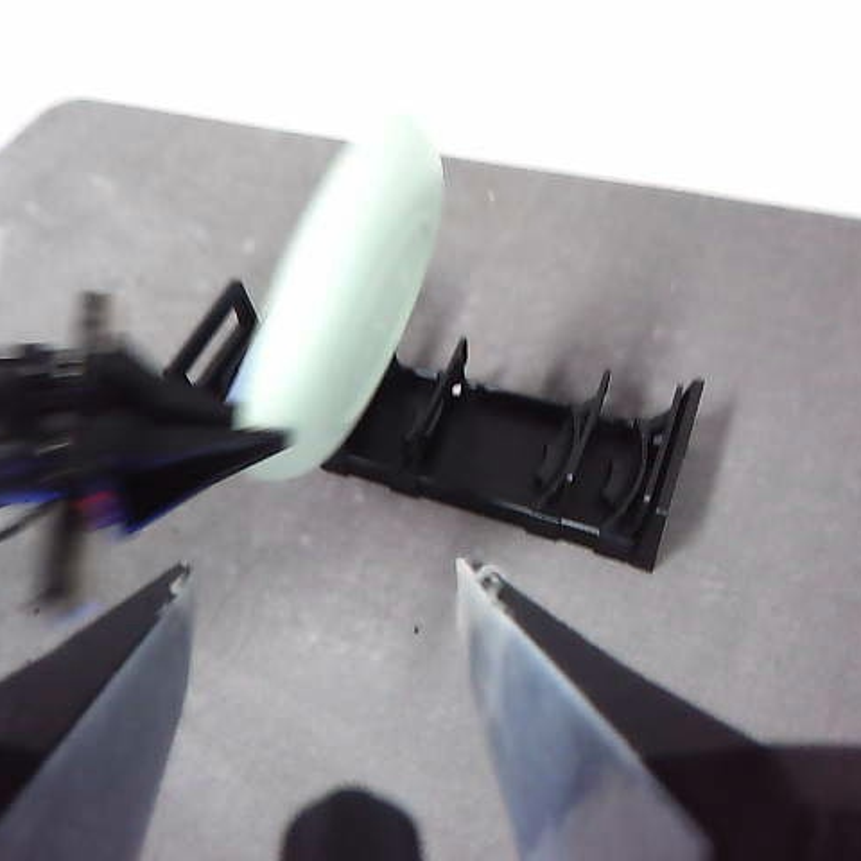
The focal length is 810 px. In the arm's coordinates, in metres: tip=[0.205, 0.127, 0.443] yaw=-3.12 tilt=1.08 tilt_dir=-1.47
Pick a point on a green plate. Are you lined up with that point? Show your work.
Green plate: at (345, 295)
Spot straight below the gripper: below the image
Gap right in the image ≈ -0.018 m
Gap up in the image ≈ 0.242 m
Image right, in the arm's axes = (cos(yaw), sin(yaw)) = (cos(-3.12), sin(-3.12)) = (-1.000, -0.022)
Image up, in the arm's axes = (-sin(yaw), cos(yaw)) = (0.022, -1.000)
Move = gap right · image right + gap up · image up = -0.018 · (-1.000, -0.022) + 0.242 · (0.022, -1.000) = (0.023, -0.242) m
Target = tip + move = (0.205, 0.127) + (0.023, -0.242) = (0.228, -0.115) m
Length of the move = √(0.023² + (-0.242)²) = 0.243 m
Lined up (within 0.02 m)? 0.243 ≥ 0.02, so no
